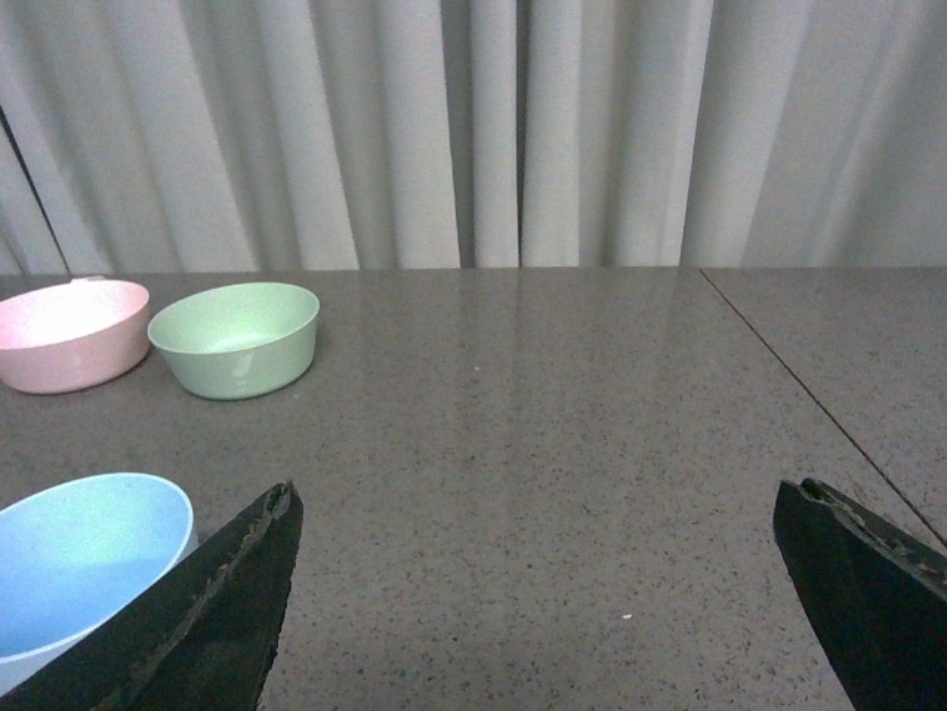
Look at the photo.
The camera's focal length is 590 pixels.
Report the distance the green bowl located at (212, 332) lies ahead of the fingertips along the gripper's heading. Roughly is fine. -> 13 inches.
Report the distance the blue cup lies ahead of the fingertips along the gripper's heading. Roughly is fine. -> 3 inches.
Report the distance the pink bowl located at (45, 351) lies ahead of the fingertips along the gripper's heading. Roughly is fine. -> 10 inches.
Say whether the arm needs to shift left or right to align with the green bowl located at (212, 332). -> Left.
